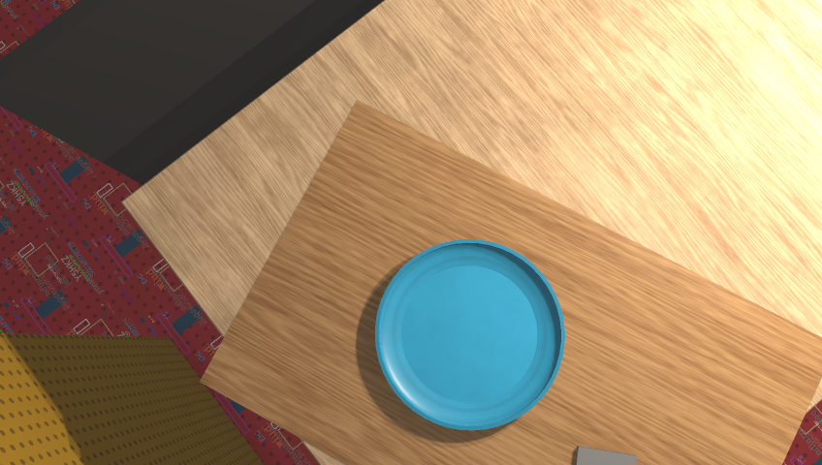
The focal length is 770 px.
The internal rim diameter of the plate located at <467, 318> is 21.7 centimetres.
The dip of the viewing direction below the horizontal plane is 82°.
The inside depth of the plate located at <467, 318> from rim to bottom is 1.3 centimetres.
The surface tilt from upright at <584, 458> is 90°.
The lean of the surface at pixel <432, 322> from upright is 90°.
